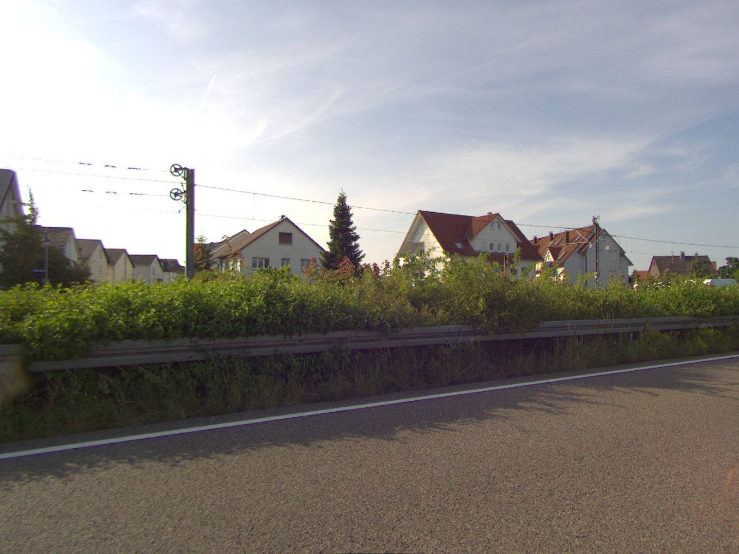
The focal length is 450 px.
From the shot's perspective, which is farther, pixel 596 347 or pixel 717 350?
pixel 717 350

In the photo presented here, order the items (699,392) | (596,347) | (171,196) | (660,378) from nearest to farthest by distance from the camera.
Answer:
(699,392) → (660,378) → (596,347) → (171,196)

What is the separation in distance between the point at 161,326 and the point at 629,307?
32.0ft

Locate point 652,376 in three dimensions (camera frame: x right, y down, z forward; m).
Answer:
(4.58, 1.54, 7.22)

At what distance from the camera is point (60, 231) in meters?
65.8

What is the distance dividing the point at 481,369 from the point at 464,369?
33 centimetres

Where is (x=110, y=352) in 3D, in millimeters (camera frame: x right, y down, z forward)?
(-2924, 823, 5206)

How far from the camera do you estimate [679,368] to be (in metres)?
7.91

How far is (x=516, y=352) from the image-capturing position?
8.47 metres

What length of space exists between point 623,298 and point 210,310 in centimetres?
946

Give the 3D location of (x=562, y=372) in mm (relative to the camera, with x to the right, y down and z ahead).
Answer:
(3158, 1497, 7342)

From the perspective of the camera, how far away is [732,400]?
5754mm

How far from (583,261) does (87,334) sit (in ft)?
227

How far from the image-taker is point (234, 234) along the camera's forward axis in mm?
68204

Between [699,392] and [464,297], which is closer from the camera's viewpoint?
[699,392]

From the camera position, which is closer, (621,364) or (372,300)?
(372,300)

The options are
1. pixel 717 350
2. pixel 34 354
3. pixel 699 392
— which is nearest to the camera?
pixel 34 354

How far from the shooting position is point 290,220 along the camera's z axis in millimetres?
51526

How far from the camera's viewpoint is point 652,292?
1232 centimetres

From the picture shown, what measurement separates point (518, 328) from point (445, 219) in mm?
49641

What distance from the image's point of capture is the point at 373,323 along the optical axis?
6683 mm

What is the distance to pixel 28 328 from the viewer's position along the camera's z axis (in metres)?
4.78

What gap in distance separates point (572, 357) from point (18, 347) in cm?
827
